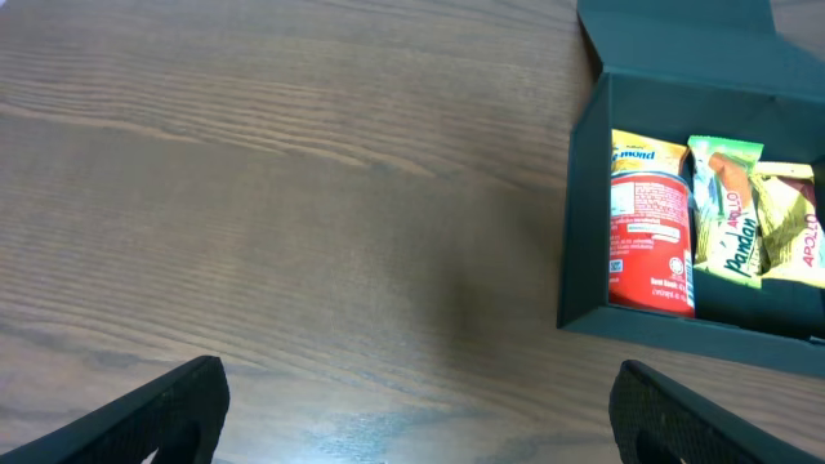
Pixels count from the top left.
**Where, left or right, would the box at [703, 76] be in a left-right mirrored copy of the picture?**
left

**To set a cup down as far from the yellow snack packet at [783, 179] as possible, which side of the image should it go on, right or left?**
left

